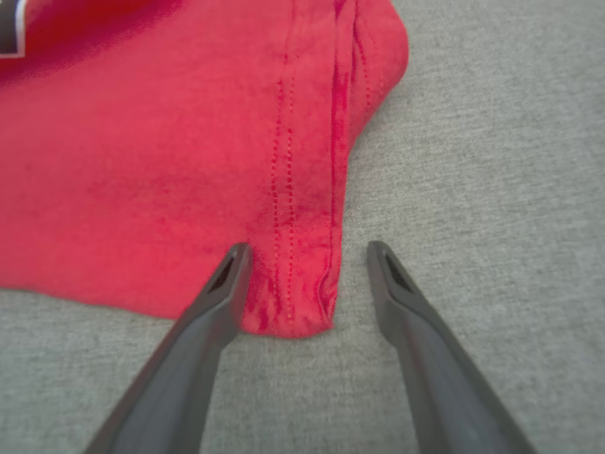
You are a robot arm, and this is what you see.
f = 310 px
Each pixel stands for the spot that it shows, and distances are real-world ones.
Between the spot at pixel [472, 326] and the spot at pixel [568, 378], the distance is 0.026 m.
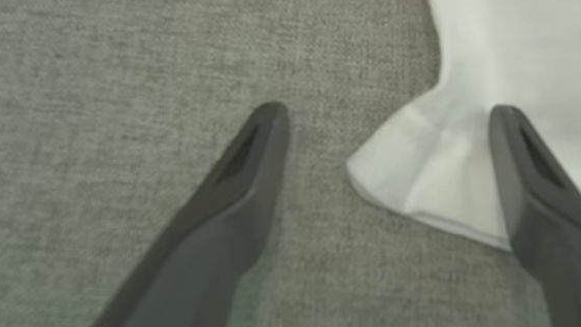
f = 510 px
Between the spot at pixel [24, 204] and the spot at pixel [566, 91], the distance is 0.106 m.
